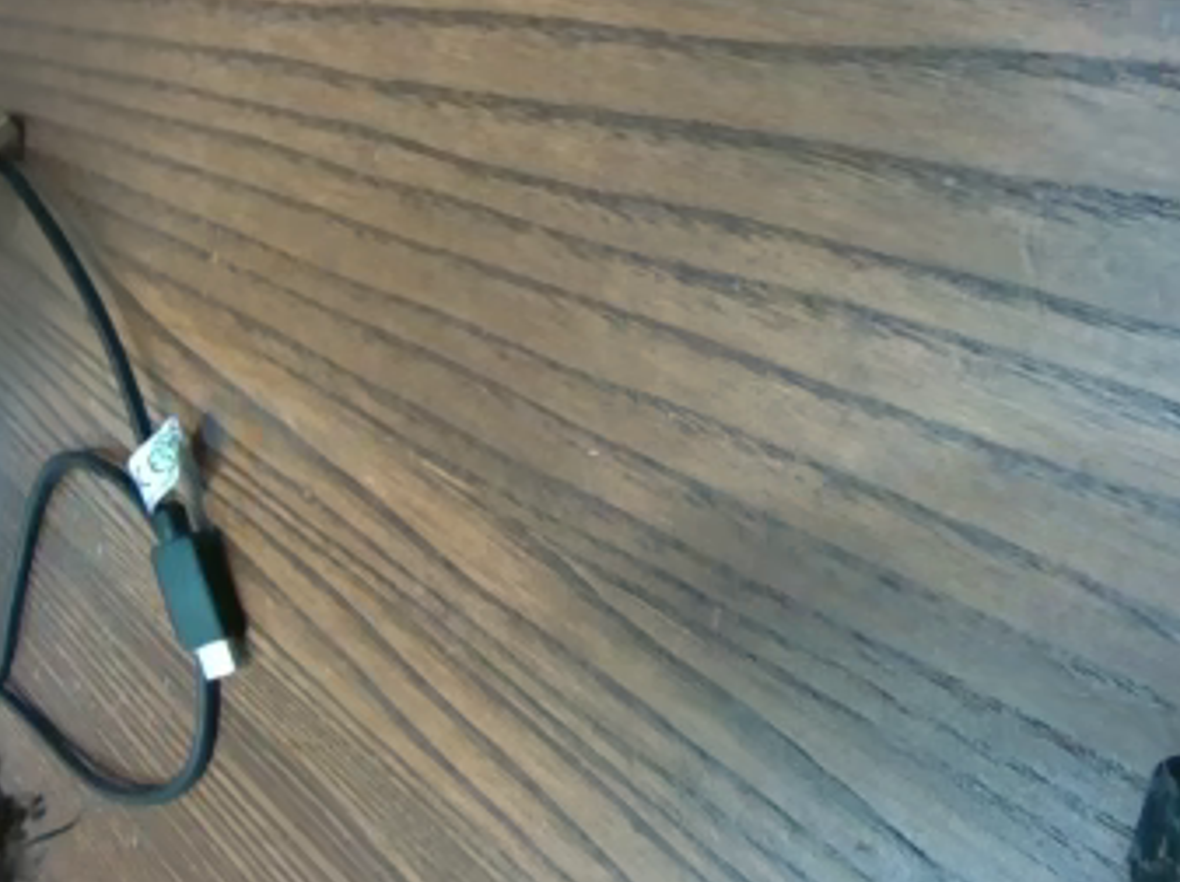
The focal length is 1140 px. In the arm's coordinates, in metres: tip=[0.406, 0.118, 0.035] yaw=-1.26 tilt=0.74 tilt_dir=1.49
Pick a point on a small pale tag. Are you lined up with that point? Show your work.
Small pale tag: pixel (159, 453)
Spot straight below the gripper: (842, 652)
Gap right in the picture ≈ -0.140 m
Gap up in the picture ≈ 0.004 m
Picture right, in the arm's axes = (cos(yaw), sin(yaw)) = (cos(-1.26), sin(-1.26)) = (0.306, -0.952)
Picture up, in the arm's axes = (-sin(yaw), cos(yaw)) = (0.952, 0.306)
Move = gap right × picture right + gap up × picture up = -0.140 × (0.306, -0.952) + 0.004 × (0.952, 0.306) = (-0.039, 0.135) m
New position = tip + move = (0.406, 0.118) + (-0.039, 0.135) = (0.367, 0.253) m
Distance to move = √((-0.039)² + 0.135²) = 0.141 m
Lined up (within 0.02 m)? 0.141 ≥ 0.02, so no
